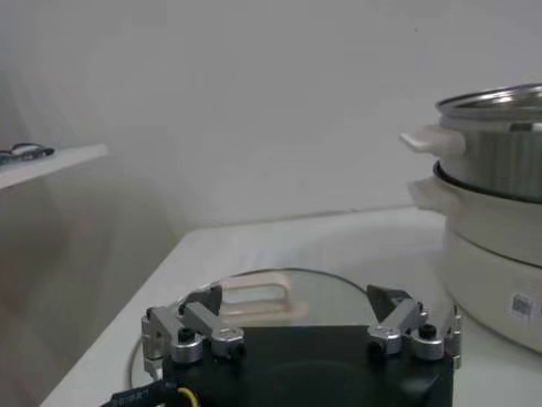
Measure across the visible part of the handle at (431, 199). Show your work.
Physical span: about 3.0 cm
Opposite edges: (424, 210), (443, 185)
Apparent span = sqrt((443 - 424)^2 + (210 - 185)^2) = 31 px
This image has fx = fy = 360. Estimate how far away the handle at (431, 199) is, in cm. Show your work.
Distance from the camera = focal length * physical span / apparent span = 360 * 3.0 / 31 = 34.8 cm
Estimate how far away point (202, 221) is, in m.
0.786
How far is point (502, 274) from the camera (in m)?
0.319
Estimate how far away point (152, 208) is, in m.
0.789
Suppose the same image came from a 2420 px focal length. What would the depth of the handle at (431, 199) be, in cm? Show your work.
Distance from the camera = focal length * physical span / apparent span = 2420 * 3.0 / 31 = 234.2 cm
